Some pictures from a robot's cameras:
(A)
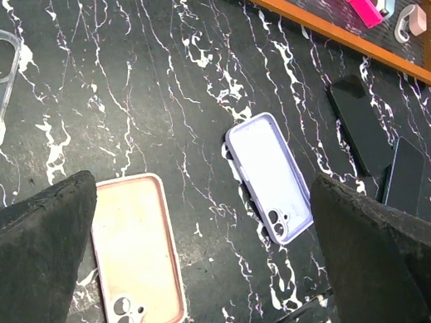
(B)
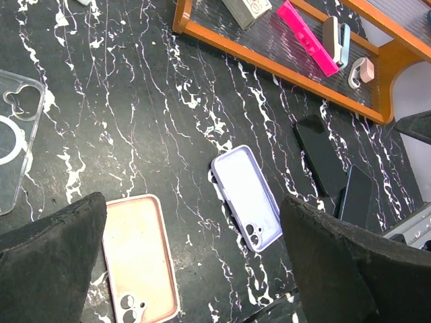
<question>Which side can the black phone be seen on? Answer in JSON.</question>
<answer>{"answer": "right"}</answer>
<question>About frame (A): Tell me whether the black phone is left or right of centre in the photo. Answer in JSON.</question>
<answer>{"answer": "right"}</answer>
